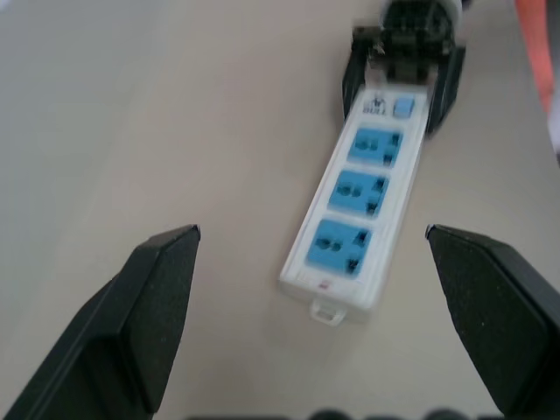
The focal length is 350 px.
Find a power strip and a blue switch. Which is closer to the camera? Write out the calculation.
Power strip: at (335, 269), depth: about 21.3 cm
Blue switch: at (403, 104), depth: about 26.3 cm
Compare the depths: 21.3 < 26.3
Closer: power strip
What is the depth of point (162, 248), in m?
0.08
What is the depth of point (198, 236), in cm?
10.4
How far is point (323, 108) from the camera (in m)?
0.33
